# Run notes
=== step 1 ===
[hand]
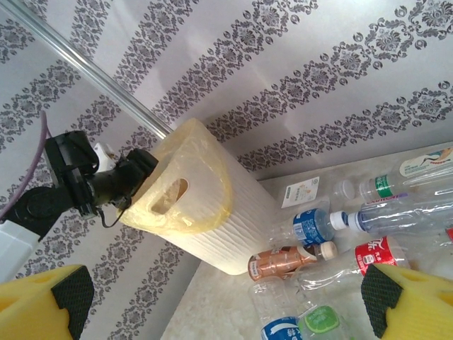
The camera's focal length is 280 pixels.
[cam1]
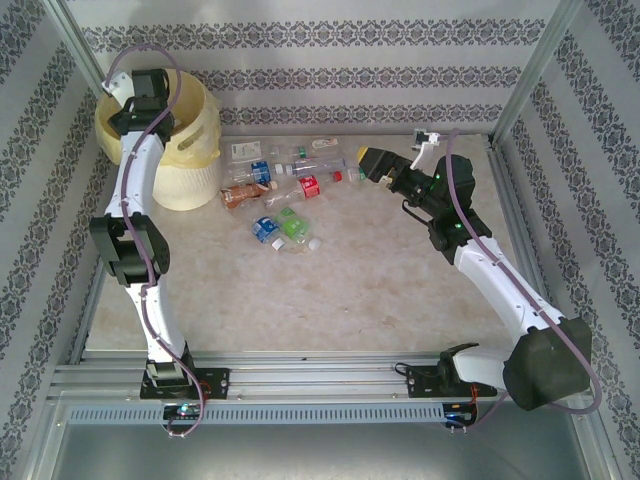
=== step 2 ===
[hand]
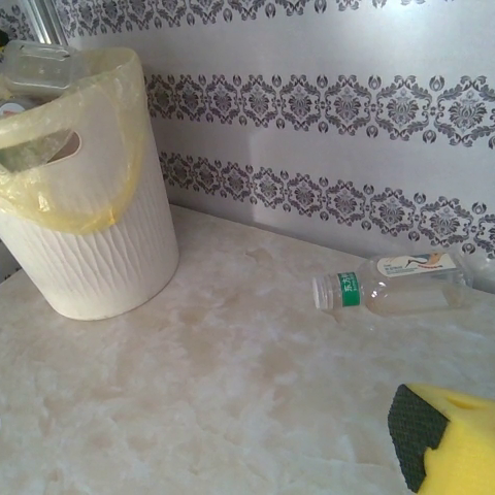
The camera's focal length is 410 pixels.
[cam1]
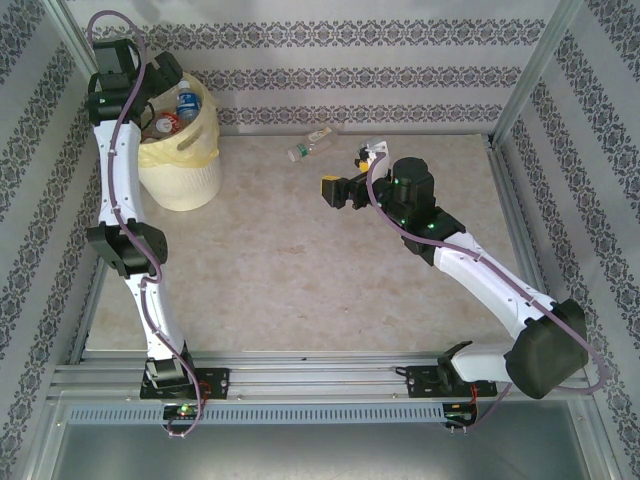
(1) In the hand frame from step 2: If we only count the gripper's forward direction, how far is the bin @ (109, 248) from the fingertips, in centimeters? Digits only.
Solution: 38.2
